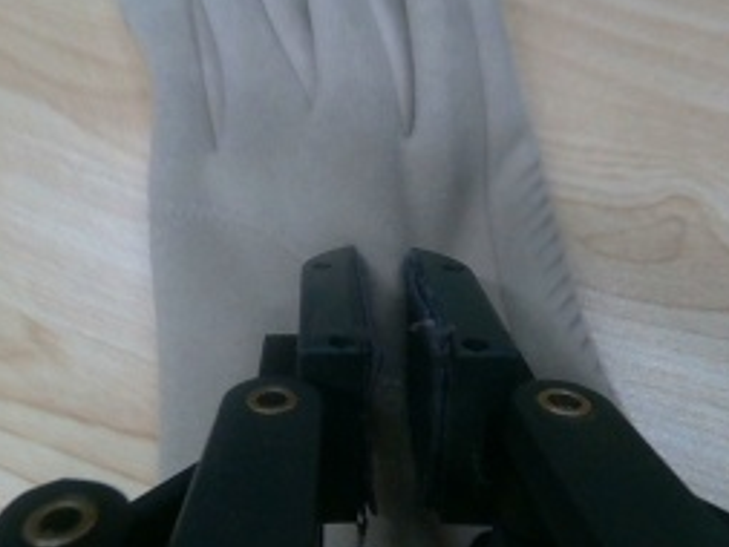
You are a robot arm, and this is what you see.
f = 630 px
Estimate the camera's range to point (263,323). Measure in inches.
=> The depth is 4.0in.
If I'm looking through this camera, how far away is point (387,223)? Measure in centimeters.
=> Its depth is about 11.5cm.
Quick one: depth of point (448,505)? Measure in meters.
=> Its depth is about 0.082m.
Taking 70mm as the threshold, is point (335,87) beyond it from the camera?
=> yes
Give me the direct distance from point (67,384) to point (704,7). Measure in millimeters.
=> ~171mm
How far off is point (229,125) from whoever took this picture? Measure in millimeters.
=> Maybe 128mm.
